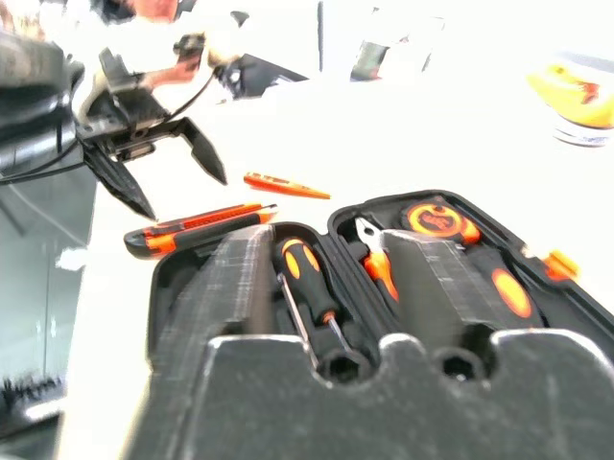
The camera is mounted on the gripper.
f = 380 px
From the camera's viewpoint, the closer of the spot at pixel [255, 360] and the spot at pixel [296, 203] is the spot at pixel [255, 360].
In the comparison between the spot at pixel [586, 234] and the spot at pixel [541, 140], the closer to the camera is the spot at pixel [586, 234].
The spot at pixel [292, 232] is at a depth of 33.7 cm.
